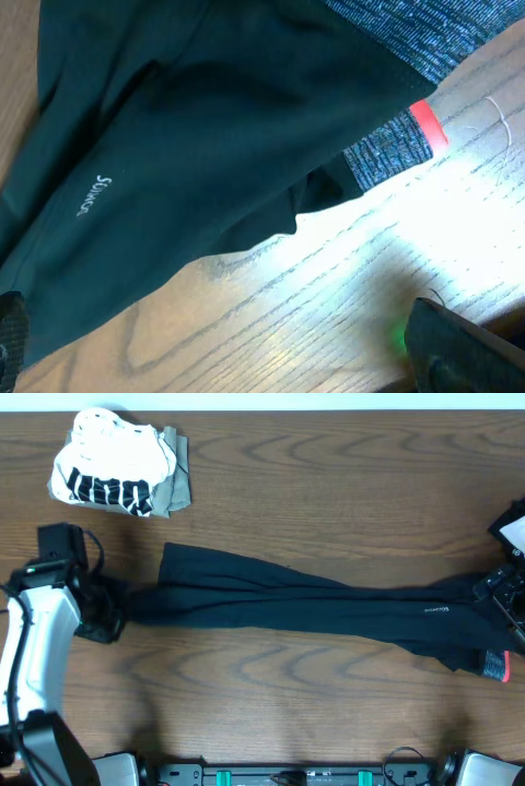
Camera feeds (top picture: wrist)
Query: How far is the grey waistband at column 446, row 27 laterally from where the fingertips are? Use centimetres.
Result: Around 7.3 centimetres right.
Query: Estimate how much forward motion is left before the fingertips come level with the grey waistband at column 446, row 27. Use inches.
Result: Approximately 2.4 inches.
